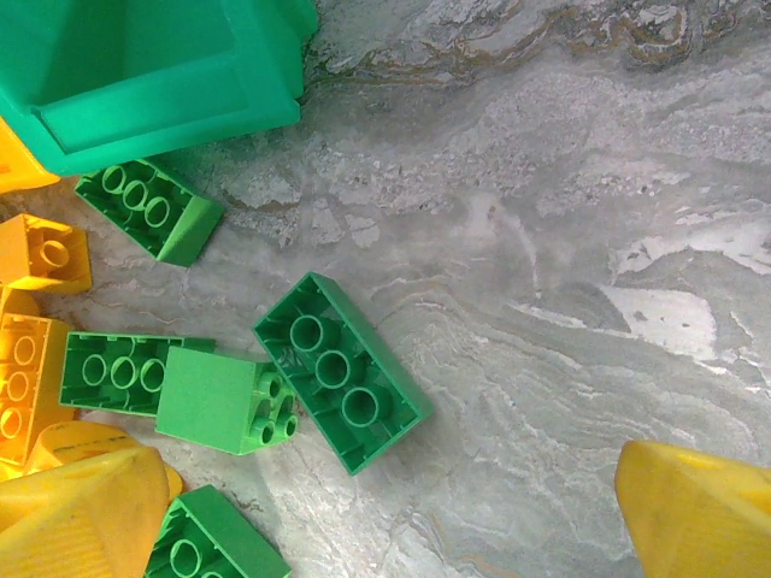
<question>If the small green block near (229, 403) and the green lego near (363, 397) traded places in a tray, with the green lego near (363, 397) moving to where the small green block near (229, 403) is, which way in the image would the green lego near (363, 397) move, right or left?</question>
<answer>left</answer>
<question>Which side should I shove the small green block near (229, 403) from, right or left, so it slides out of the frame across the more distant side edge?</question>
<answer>left</answer>
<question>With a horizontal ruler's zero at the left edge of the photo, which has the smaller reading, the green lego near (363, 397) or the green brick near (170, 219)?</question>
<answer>the green brick</answer>
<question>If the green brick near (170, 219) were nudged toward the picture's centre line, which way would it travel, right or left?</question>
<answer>right</answer>
